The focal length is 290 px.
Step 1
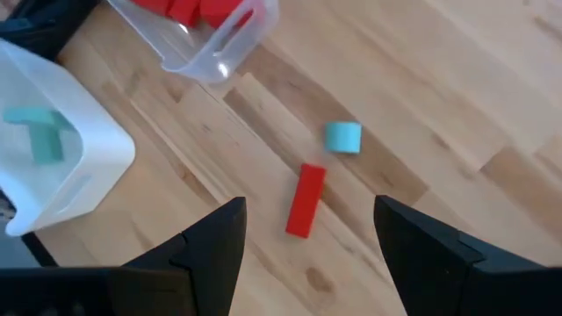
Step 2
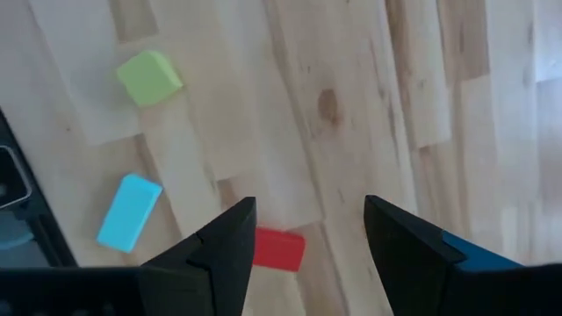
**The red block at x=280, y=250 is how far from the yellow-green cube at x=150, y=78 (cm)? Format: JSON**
{"answer_cm": 17.5}

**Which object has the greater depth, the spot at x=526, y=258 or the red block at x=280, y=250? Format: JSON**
{"answer": "spot at x=526, y=258"}

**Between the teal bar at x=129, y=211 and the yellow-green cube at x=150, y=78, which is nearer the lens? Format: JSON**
{"answer": "yellow-green cube"}

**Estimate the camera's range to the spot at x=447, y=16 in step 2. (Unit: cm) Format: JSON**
{"answer_cm": 24.1}

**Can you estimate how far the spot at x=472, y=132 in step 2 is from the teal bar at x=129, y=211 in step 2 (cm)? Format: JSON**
{"answer_cm": 31.4}

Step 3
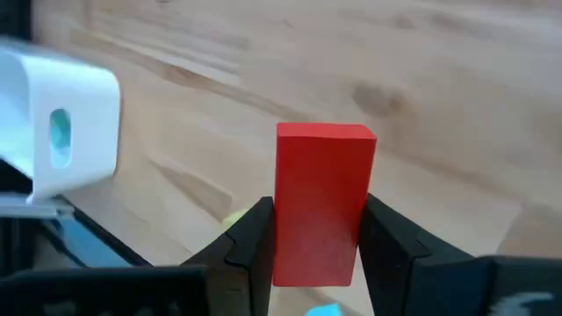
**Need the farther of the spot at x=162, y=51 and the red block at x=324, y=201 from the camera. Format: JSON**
{"answer": "spot at x=162, y=51"}

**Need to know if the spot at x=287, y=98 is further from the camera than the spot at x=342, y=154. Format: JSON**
{"answer": true}

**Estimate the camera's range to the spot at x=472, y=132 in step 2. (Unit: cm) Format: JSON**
{"answer_cm": 26.6}

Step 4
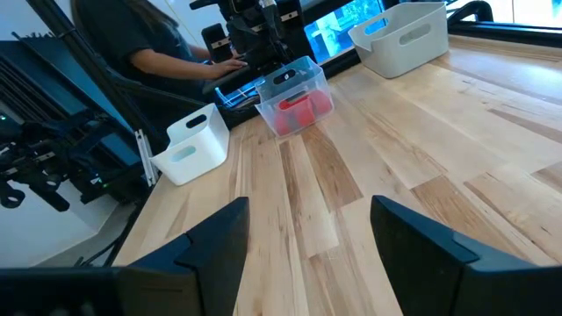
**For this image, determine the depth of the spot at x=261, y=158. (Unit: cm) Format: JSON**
{"answer_cm": 52.0}

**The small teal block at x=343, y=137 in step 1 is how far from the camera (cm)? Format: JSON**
{"answer_cm": 29.1}

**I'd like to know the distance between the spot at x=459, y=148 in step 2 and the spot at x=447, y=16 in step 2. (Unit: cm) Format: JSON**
{"answer_cm": 11.9}

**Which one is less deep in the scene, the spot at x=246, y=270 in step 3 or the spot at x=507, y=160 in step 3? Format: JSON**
{"answer": "spot at x=246, y=270 in step 3"}

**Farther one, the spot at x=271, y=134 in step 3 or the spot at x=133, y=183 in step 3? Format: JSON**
{"answer": "spot at x=133, y=183 in step 3"}

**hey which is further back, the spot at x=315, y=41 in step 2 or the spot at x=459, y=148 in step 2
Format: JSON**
{"answer": "spot at x=459, y=148 in step 2"}

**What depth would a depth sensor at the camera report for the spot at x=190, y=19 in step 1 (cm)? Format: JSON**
{"answer_cm": 32.6}

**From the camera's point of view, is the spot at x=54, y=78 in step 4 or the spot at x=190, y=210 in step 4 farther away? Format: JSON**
{"answer": "spot at x=54, y=78 in step 4"}

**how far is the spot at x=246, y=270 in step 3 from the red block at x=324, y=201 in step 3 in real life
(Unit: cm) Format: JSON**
{"answer_cm": 3.7}

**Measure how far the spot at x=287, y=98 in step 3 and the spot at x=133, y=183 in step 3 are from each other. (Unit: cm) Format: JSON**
{"answer_cm": 21.7}

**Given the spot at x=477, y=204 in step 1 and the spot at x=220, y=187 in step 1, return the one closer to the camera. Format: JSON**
{"answer": "spot at x=477, y=204 in step 1"}

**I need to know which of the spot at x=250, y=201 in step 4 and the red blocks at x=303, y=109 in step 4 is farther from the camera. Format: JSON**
{"answer": "red blocks at x=303, y=109 in step 4"}

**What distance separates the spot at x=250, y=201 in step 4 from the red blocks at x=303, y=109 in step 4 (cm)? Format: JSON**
{"answer_cm": 19.9}

